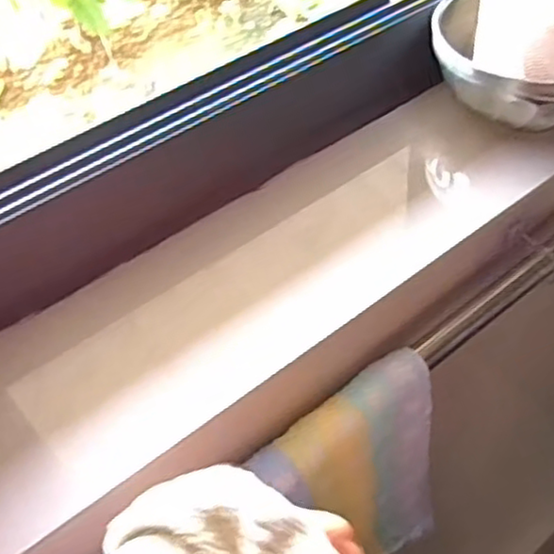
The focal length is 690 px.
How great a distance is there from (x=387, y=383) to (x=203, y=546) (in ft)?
0.570

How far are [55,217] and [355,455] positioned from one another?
22.2 cm

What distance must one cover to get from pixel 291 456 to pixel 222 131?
0.217 m

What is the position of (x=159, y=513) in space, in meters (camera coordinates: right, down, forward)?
(-0.039, 0.079, 0.235)

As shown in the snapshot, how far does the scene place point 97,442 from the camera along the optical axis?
34.9 cm

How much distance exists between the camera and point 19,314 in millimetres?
418

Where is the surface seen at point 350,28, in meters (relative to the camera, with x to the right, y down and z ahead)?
(0.049, -0.167, 0.456)

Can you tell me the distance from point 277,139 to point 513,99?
0.160m

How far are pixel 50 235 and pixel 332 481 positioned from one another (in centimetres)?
21.7

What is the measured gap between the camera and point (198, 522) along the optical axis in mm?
223

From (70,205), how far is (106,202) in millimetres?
22

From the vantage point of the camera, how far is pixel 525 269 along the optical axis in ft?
1.370

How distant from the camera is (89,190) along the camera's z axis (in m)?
0.419

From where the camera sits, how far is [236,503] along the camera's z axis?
0.224 meters

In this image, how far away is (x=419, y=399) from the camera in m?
0.389

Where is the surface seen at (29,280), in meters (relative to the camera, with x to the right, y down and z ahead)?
(-0.144, 0.002, 0.415)

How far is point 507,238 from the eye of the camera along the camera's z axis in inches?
16.13

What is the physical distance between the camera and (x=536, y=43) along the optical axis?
0.429 m
